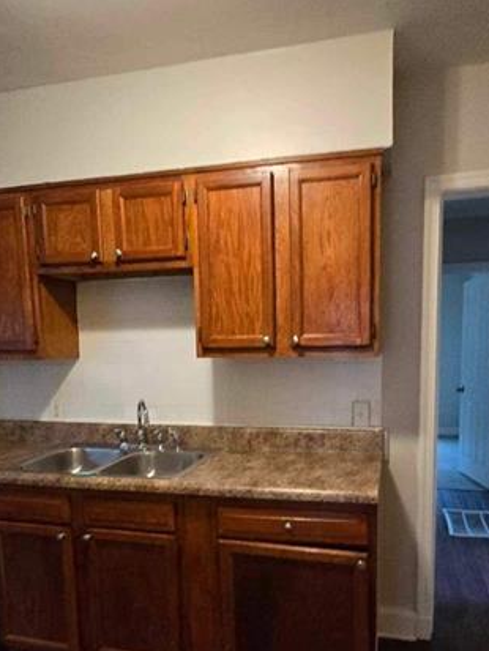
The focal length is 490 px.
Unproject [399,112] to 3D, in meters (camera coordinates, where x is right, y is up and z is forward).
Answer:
(0.72, 0.94, 2.40)

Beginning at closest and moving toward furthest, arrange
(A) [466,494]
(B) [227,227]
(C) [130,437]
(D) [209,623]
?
(D) [209,623]
(B) [227,227]
(C) [130,437]
(A) [466,494]

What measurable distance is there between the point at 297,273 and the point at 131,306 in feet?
3.35

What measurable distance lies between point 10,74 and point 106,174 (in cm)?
62

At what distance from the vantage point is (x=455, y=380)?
8.01 metres

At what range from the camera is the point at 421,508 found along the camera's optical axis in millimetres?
2222

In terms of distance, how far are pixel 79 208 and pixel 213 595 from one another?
1.83 m

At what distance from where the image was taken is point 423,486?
2.23 metres

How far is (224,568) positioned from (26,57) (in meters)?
2.28

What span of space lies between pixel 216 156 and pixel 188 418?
125 cm

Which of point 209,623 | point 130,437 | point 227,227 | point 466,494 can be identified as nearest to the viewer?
point 209,623

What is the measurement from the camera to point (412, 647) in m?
2.14

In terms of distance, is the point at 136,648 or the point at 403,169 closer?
the point at 136,648

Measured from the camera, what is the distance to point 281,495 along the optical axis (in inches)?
69.0

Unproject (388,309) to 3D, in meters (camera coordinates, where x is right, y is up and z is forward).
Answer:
(0.69, 0.06, 2.35)

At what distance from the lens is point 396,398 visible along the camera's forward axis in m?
2.30

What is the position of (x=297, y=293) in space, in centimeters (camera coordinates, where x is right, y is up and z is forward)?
(23, 11, 212)

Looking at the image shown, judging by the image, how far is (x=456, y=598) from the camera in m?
2.55

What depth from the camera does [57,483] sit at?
6.74 ft

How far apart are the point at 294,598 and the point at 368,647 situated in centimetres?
32

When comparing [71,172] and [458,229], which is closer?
[71,172]

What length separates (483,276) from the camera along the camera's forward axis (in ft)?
16.5
